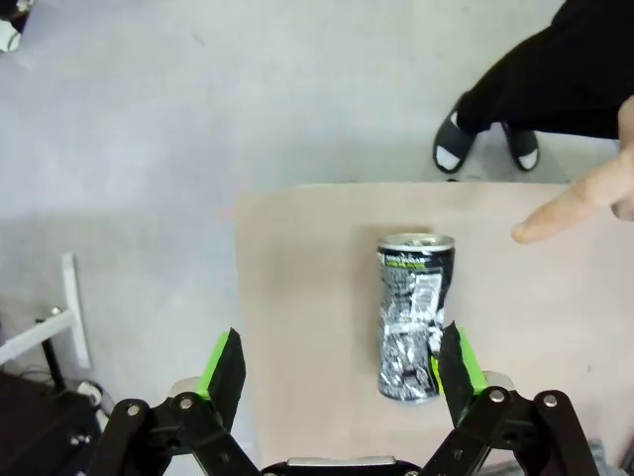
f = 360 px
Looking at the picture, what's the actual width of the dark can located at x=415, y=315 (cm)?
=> The dark can located at x=415, y=315: about 4.1 cm.
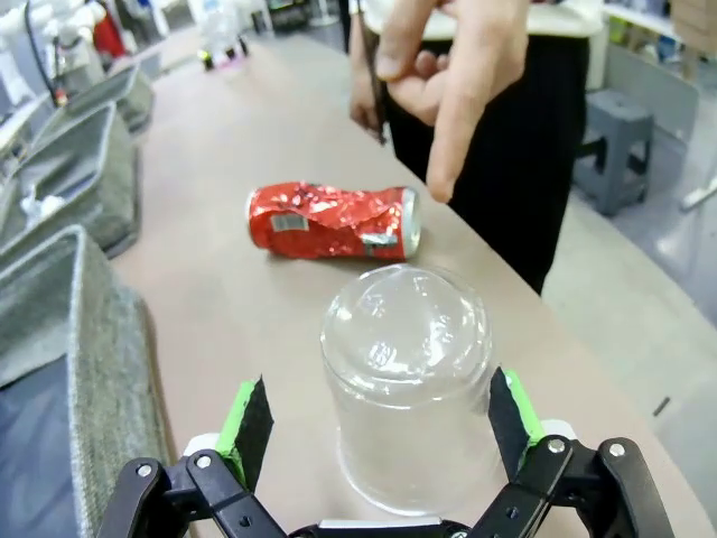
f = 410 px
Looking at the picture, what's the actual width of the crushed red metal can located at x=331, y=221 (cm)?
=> The crushed red metal can located at x=331, y=221: about 5.1 cm.
